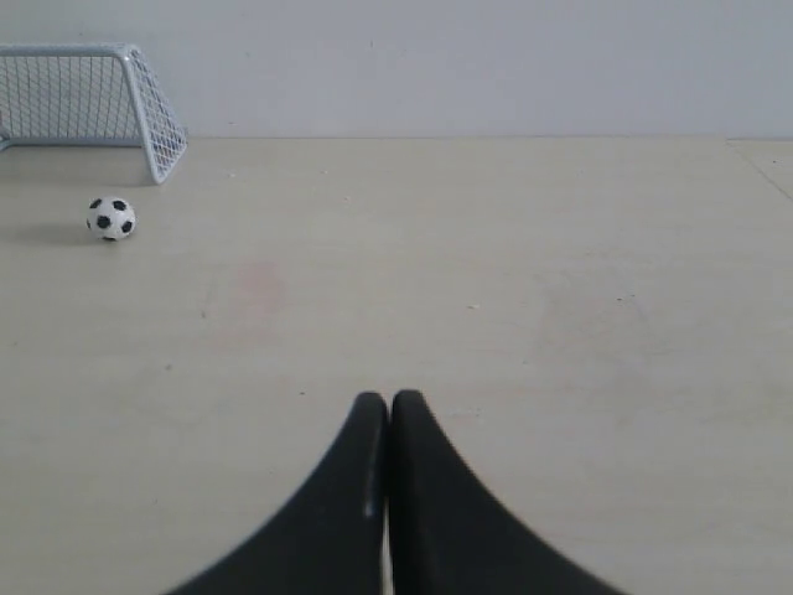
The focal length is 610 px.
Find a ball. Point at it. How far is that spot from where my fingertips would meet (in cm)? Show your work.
Where the fingertips would meet: pixel (392, 435), depth ≈ 12.0 cm
Ball: pixel (112, 217), depth ≈ 48.3 cm
Ahead = object depth - fingertip depth = 48.3 - 12.0 = 36.3 cm
Right of the fingertips ≈ -22.2 cm
Down from the fingertips ≈ -7.5 cm
Straight-line distance = √(ahead² + right² + down²) = √(36.3² + (-22.2)² + (-7.5)²) = 43.2 cm
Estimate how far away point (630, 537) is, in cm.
28.0
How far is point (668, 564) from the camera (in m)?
0.270
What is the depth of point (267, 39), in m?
0.620
